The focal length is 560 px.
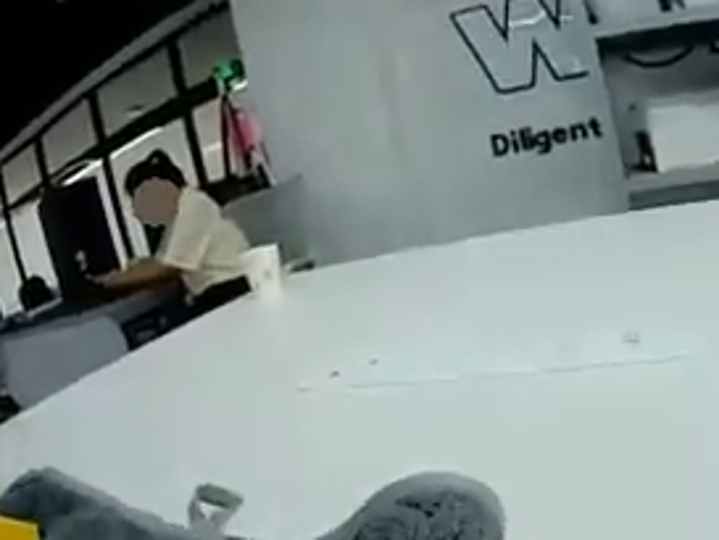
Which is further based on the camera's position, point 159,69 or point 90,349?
point 159,69

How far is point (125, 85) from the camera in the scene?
4.07 m

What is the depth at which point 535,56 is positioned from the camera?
7.724 feet

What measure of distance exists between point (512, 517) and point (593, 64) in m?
1.84

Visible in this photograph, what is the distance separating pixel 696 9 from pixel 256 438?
1922mm

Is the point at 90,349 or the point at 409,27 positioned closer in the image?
the point at 90,349

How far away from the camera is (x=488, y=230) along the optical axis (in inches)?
104.52

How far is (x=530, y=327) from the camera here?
0.43 m

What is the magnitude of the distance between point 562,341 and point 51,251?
9.033 feet

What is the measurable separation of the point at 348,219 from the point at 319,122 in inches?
19.98

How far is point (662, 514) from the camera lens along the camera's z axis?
0.17 metres

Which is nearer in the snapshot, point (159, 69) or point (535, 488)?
point (535, 488)

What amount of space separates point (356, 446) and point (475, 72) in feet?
8.12

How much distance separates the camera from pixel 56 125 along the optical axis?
14.779 ft

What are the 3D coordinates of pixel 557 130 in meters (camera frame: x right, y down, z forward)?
(0.897, -0.659, 2.405)

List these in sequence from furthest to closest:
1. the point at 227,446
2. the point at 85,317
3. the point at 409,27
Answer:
the point at 409,27 → the point at 85,317 → the point at 227,446

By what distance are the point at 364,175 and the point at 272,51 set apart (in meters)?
0.82

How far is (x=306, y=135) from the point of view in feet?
8.92

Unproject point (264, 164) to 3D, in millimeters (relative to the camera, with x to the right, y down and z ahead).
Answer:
(-489, -544, 2810)

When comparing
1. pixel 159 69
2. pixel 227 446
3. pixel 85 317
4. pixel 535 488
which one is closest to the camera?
pixel 535 488

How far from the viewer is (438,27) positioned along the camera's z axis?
249.0 centimetres

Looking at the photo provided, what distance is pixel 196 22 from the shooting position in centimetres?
366.1

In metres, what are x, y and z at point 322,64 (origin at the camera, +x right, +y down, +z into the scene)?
(-0.191, -1.010, 2.605)
